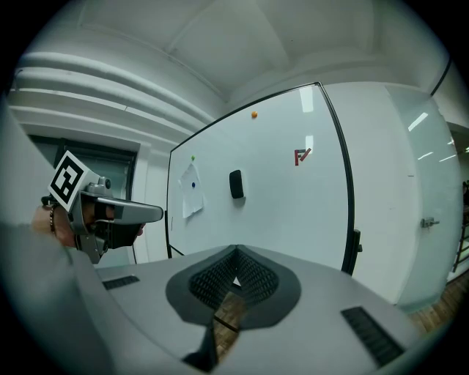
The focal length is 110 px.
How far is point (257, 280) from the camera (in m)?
0.065
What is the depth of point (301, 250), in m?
0.310
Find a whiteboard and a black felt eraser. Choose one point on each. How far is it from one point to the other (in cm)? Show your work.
Whiteboard: at (294, 211), depth: about 34.0 cm
Black felt eraser: at (235, 176), depth: about 44.7 cm
Gap across the image: about 23.3 cm
Depth gap = 44.7 - 34.0 = 10.7 cm
Straight-line distance = sqrt(gap across the image^2 + depth gap^2) = sqrt(23.3^2 + 10.7^2) = 25.6 cm
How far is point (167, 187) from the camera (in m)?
0.929
